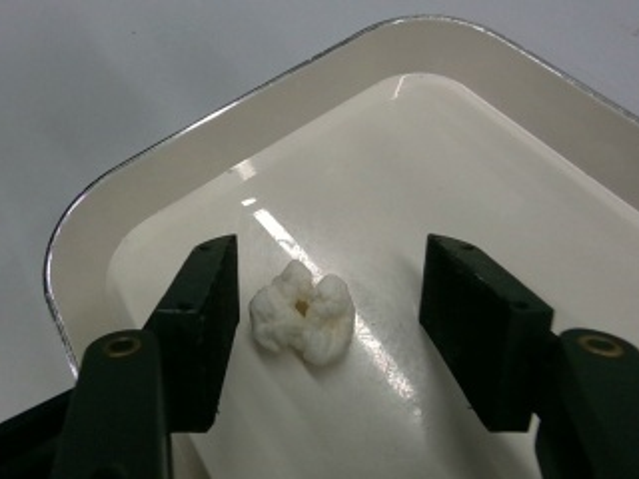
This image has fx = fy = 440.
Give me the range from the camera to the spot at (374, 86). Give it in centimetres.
15.4
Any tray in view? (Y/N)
Y
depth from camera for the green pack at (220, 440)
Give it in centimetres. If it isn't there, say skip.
skip
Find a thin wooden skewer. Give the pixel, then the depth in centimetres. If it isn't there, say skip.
skip
